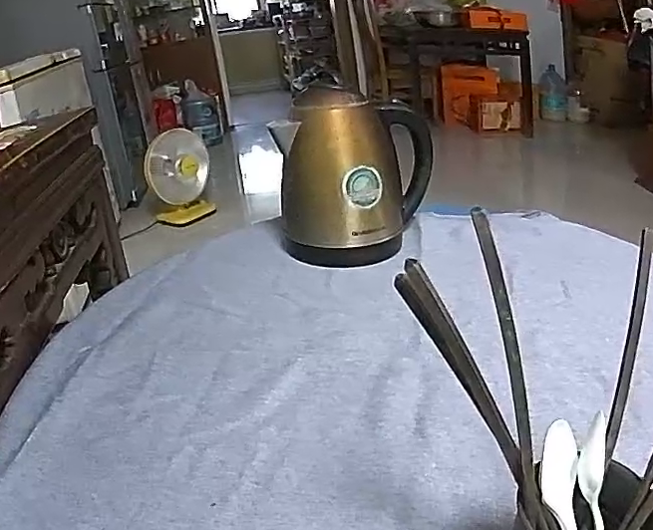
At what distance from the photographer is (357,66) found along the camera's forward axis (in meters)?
4.78

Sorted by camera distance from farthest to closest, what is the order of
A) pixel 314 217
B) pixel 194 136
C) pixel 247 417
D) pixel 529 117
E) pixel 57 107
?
pixel 529 117
pixel 194 136
pixel 57 107
pixel 314 217
pixel 247 417

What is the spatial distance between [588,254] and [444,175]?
253.6cm

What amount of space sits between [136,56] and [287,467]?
382.2cm

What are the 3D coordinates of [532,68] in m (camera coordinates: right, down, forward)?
(1.799, -1.710, 4.820)

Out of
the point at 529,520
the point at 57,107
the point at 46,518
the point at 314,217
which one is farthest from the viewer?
the point at 57,107

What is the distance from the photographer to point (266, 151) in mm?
3902

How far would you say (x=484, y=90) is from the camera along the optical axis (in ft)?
14.09

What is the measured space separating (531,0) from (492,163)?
215.7 centimetres

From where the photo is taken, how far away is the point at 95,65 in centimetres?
276.3

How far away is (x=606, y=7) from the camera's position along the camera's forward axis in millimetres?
4635

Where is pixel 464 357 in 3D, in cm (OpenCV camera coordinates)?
(6.1, 3.7, 26.2)

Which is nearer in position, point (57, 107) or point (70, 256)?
point (70, 256)

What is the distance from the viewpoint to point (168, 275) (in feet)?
2.55

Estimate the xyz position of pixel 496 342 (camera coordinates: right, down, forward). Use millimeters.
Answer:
(172, 69, 596)

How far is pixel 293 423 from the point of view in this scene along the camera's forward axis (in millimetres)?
489

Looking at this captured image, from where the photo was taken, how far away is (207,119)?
4.37m

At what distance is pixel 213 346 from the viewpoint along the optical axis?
0.61 metres

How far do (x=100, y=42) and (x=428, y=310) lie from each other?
9.719ft

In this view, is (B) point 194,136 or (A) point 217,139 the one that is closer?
(B) point 194,136

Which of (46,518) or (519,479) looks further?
(46,518)

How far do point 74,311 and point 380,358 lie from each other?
1.953 ft

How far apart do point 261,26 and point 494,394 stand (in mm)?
4850
